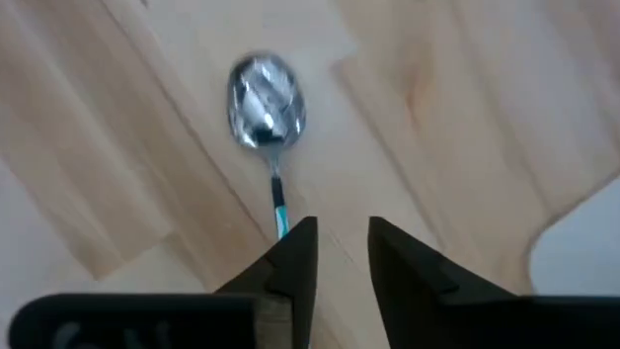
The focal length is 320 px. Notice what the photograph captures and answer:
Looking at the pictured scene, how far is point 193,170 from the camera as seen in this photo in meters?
0.17

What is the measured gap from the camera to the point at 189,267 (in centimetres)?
16.6

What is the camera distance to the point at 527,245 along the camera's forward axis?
0.19 metres

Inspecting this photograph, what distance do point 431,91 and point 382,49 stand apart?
0.04 metres

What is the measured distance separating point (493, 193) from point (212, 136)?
6.34 inches

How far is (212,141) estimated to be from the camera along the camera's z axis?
0.17 m

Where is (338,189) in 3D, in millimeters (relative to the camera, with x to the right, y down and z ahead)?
(15, 8, 174)

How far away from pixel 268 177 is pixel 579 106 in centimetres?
19.2

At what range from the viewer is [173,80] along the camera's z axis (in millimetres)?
163

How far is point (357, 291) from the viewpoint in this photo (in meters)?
0.18

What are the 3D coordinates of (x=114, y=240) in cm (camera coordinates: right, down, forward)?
(-9.8, 3.3, 16.1)

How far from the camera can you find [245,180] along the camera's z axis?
168mm

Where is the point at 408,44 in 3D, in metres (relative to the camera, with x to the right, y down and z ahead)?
(0.055, -0.072, 0.177)

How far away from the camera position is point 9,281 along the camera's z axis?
6.14 inches

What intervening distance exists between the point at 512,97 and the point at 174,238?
205 millimetres

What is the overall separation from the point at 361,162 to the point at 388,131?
0.075ft

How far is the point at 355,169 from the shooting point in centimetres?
17.5

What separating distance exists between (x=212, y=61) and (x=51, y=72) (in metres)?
0.08
